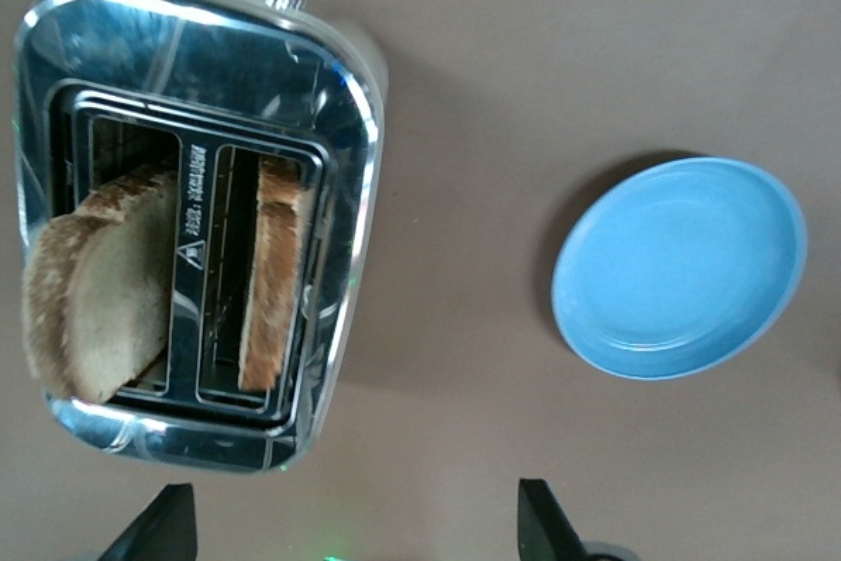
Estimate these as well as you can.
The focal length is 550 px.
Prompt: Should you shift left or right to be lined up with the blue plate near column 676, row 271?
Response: right

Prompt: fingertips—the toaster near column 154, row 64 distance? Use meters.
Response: 0.175

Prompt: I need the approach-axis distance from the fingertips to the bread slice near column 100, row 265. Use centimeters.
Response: 6.5

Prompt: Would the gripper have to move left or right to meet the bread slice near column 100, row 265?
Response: left

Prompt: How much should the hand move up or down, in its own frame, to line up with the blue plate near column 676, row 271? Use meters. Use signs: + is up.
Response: 0.048

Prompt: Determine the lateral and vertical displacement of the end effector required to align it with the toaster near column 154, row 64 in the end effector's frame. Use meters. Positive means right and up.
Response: -0.083, 0.143

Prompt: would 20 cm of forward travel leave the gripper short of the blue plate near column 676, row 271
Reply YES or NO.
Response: YES

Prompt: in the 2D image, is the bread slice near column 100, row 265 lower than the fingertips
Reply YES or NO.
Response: NO

